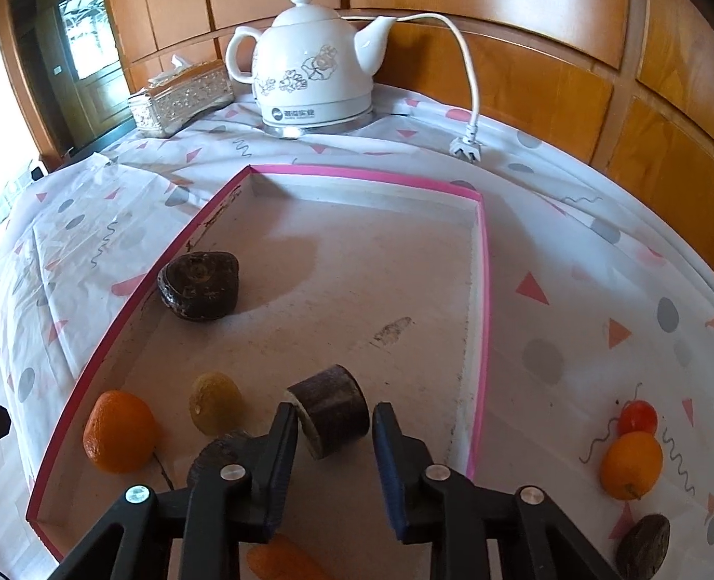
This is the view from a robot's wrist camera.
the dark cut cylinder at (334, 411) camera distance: 0.109 m
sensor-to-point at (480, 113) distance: 0.345 m
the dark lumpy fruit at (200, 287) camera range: 0.158 m
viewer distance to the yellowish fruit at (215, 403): 0.119 m
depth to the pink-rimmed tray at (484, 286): 0.155 m
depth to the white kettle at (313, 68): 0.286 m
